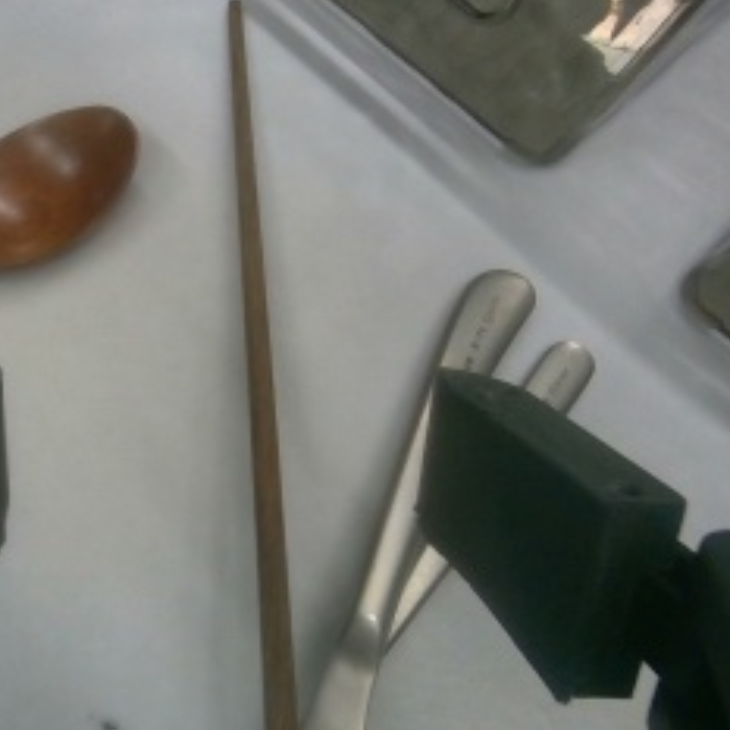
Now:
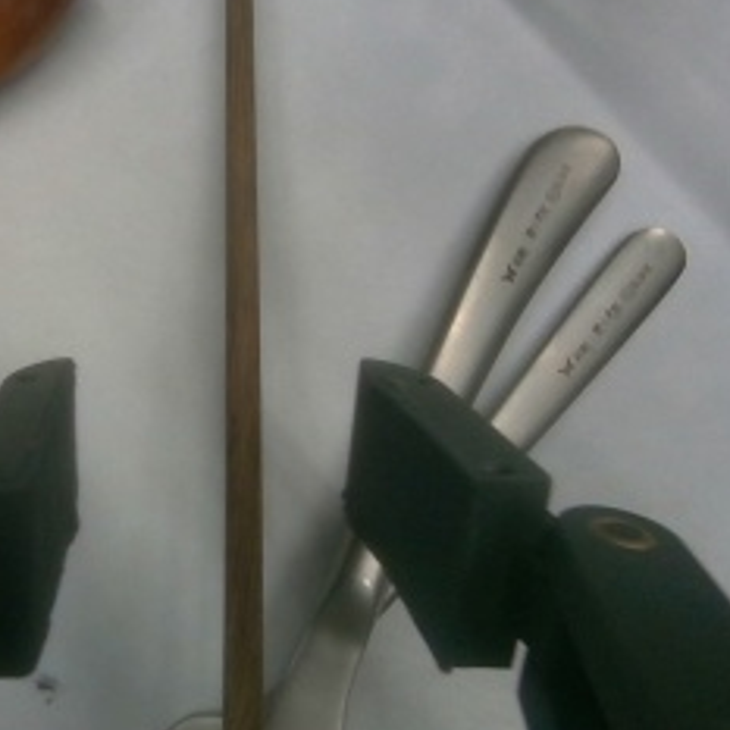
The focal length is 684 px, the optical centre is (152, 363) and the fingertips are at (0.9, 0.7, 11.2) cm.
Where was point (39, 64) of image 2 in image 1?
[98, 232]
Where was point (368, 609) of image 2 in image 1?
[375, 640]
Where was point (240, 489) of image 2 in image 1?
[269, 545]
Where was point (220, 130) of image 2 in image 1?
[236, 276]
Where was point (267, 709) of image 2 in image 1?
out of view
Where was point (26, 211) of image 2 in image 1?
[87, 339]
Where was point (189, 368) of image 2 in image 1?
[220, 456]
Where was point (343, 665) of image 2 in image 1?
[360, 688]
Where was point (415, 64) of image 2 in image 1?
[377, 227]
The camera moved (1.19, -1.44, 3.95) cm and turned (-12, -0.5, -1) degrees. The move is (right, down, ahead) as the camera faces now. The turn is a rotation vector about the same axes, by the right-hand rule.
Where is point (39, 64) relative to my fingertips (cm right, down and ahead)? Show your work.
Match in image 1: (98, 232)
Lens distortion: small
Corrected for the turn = (98, 232) rotated by (12, 0.5, 1) degrees = (104, 74)
Parallax in x = 104 - 39 = 65 px
Pixels from centre = 104 - 152 = -48 px
Depth = (focal length * move right - pixels from centre * move ahead) / parallax = (684 * 1.19 - (-48) * 3.95) / 65 = (813.96 - (-189.6)) / 65 = 1003.56 / 65 = 15.4 cm
Right of the camera = (x - centre x) * depth / focal length = (39 - 152) * 15.4 / 684 = -2.5 cm
Down from the camera = (y - centre y) * depth / focal length = (64 - 363) * 15.4 / 684 = -6.7 cm
Offset = (right, down, depth) - fingertips = (-2.5, -6.7, 15.4) - (0.9, 0.7, 11.2) = (-3.4, -7.4, 4.2) cm
Would closing now pinch that exact spot? no
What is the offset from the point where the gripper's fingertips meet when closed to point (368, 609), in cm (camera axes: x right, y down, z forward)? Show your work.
Match in image 1: (375, 640)
Lens distortion: small
Corrected for the turn = (375, 640) rotated by (12, 0.5, 1) degrees = (365, 488)
Parallax in y = 488 - 609 = -121 px
Pixels from centre = 488 - 363 = 125 px
Depth = (focal length * move down - pixels from centre * move ahead) / parallax = (684 * (-1.44) - 125 * 3.95) / (-121) = (-984.96 - 493.75) / (-121) = -1478.71 / (-121) = 12.2 cm
Right of the camera = (x - centre x) * depth / focal length = (368 - 152) * 12.2 / 684 = 3.9 cm
Down from the camera = (y - centre y) * depth / focal length = (609 - 363) * 12.2 / 684 = 4.4 cm
Offset = (right, down, depth) - fingertips = (3.9, 4.4, 12.2) - (0.9, 0.7, 11.2) = (3.0, 3.7, 1.0) cm
Would closing now pinch that exact spot? no
